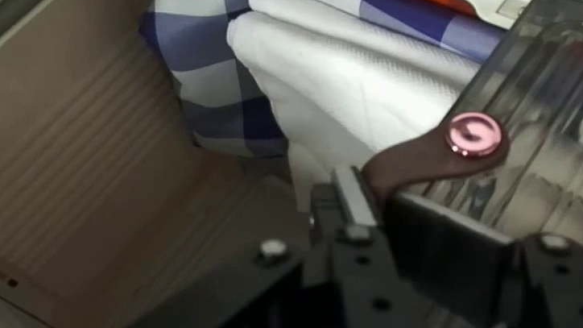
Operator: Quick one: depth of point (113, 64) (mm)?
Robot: 380 millimeters.
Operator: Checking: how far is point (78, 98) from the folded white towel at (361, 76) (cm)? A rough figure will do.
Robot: 20 centimeters.
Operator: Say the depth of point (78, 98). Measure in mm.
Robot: 372 millimeters.
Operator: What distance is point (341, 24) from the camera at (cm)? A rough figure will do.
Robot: 28 centimeters.
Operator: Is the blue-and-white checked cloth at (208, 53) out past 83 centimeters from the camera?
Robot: No.
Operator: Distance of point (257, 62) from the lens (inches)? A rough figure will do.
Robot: 13 inches.
